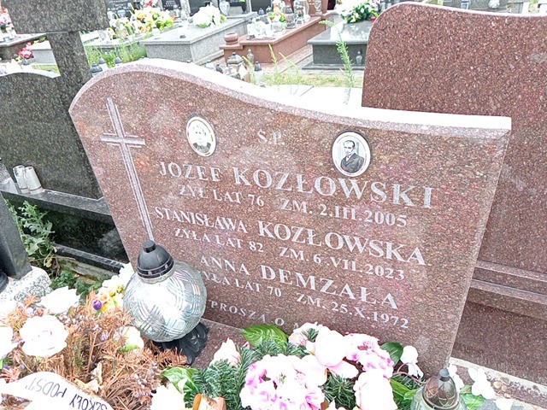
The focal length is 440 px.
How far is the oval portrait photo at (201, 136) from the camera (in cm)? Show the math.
Endpoints: (194, 116), (207, 156)
Actual span ~ 10.0 cm
Apparent span = sqrt((207 - 194)**2 + (156 - 116)**2) = 42 px
Depth = focal length * actual span / apparent span = 440 * 10.0 / 42 = 104.8 cm
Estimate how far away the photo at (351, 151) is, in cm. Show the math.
Endpoints: (351, 131), (351, 177)
Actual span ~ 9.3 cm
Apparent span = 177 - 131 = 46 px
Depth = focal length * actual span / apparent span = 440 * 9.3 / 46 = 89.0 cm
